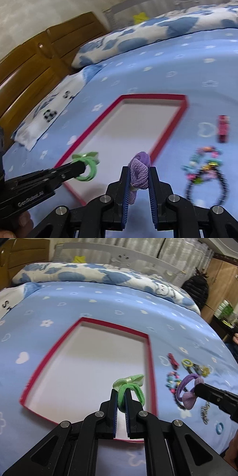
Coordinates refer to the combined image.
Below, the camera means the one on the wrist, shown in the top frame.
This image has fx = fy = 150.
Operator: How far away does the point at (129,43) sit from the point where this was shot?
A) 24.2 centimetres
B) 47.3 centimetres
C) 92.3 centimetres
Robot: C
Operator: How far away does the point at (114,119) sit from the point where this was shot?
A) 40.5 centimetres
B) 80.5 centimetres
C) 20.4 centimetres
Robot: A
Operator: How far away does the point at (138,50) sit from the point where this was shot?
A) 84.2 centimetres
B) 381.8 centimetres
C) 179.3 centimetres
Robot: A
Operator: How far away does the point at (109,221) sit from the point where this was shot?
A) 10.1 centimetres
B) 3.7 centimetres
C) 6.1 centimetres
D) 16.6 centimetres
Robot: C
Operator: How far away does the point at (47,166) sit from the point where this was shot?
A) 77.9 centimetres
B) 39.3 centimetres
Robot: B
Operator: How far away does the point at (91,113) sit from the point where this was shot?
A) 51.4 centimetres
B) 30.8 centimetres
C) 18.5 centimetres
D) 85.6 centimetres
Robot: A
